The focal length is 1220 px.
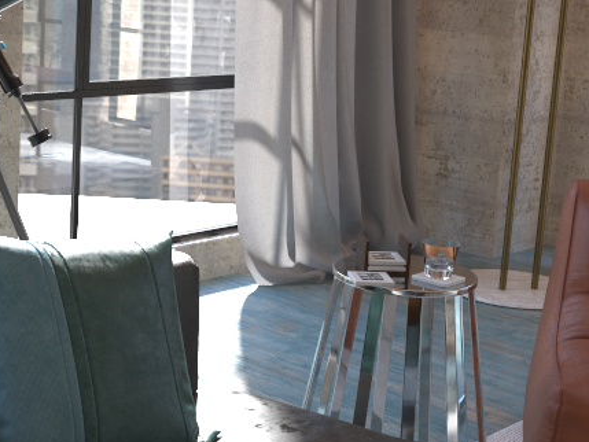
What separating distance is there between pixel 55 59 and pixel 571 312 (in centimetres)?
204

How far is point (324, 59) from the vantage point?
511 centimetres

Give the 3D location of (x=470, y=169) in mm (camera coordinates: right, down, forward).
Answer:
(832, -247, 5850)

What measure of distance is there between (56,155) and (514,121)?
7.58 ft

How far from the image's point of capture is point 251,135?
16.4ft

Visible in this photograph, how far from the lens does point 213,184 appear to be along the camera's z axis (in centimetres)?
515

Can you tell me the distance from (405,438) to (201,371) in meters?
1.24

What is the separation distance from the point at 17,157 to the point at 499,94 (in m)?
2.44

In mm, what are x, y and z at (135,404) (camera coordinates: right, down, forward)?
(-302, 346, 2303)

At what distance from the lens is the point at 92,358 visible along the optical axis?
7.45ft

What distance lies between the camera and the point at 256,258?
5100 millimetres

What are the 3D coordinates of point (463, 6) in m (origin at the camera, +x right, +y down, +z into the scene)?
(0.79, -1.01, 5.76)

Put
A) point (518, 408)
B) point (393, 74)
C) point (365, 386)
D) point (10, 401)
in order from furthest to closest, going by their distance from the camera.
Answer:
1. point (393, 74)
2. point (518, 408)
3. point (365, 386)
4. point (10, 401)

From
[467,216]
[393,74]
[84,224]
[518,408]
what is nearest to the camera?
[518,408]

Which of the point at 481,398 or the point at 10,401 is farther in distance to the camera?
the point at 481,398

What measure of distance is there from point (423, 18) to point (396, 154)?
0.84 m

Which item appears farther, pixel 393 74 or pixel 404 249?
pixel 393 74

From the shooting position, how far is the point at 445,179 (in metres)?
5.95

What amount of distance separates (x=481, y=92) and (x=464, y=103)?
105mm

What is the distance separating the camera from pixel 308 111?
16.4ft

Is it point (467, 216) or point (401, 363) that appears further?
point (467, 216)

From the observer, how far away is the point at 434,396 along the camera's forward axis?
3975 millimetres

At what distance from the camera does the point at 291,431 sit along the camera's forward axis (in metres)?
2.59
